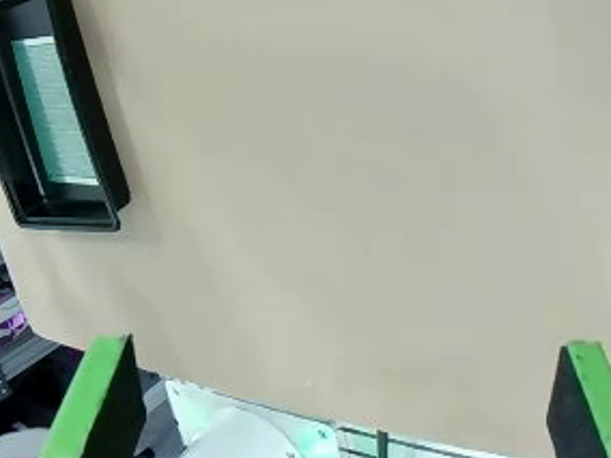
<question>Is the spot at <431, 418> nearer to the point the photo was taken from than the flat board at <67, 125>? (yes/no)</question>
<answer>yes</answer>
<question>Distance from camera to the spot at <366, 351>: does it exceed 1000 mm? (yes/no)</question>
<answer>no</answer>
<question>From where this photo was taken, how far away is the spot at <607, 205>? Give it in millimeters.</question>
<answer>The spot at <607, 205> sits about 357 mm away.</answer>
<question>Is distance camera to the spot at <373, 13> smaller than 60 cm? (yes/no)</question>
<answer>yes</answer>
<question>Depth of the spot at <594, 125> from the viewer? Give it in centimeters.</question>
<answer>The depth is 34.3 cm.</answer>
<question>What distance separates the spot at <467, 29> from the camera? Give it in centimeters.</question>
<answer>I'd say 35.8 cm.</answer>
